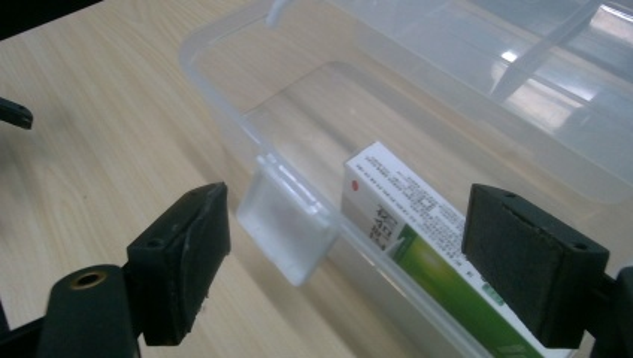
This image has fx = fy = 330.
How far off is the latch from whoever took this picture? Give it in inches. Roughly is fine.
Looks like 8in.
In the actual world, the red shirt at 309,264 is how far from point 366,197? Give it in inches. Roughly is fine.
No red shirt in view, so I can't say.
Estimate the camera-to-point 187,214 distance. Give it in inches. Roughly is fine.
It's 3in away.
